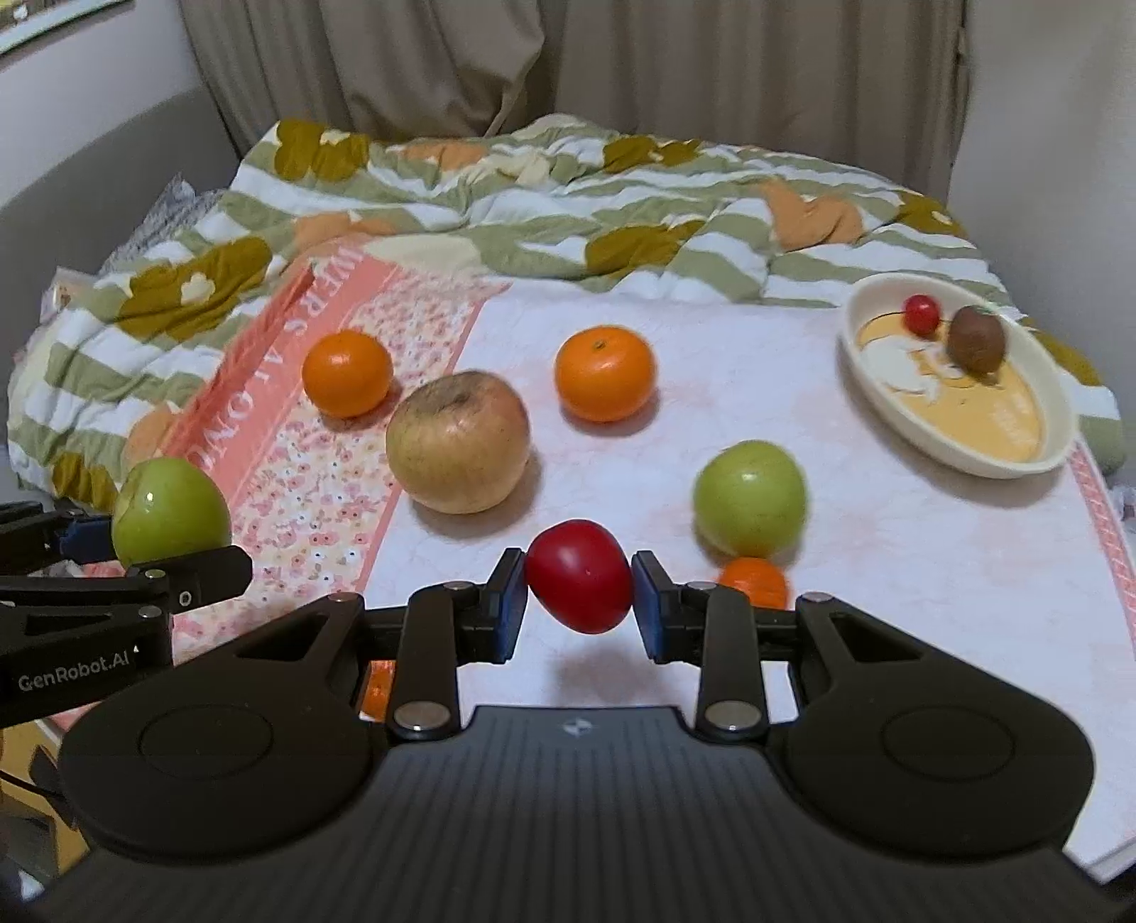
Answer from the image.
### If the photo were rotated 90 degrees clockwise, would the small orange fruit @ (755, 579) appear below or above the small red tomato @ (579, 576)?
Below

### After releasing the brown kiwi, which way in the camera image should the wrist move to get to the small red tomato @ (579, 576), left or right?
Left

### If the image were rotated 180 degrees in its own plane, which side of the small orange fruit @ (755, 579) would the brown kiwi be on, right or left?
Left

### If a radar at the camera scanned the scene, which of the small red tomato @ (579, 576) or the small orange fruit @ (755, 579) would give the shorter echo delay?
The small red tomato

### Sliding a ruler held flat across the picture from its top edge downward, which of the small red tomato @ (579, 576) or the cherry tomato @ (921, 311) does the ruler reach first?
The cherry tomato

